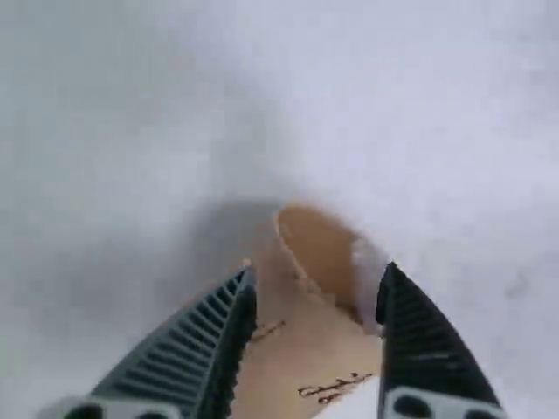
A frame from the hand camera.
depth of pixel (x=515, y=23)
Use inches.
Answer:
6.6 inches
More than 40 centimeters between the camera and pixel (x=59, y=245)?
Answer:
no
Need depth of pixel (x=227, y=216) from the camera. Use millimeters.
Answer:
187 millimeters
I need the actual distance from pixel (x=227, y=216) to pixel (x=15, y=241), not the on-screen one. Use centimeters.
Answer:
10.4 centimeters
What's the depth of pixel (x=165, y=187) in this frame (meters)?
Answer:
0.185 meters
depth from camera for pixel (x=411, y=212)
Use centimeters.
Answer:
18.6 centimeters
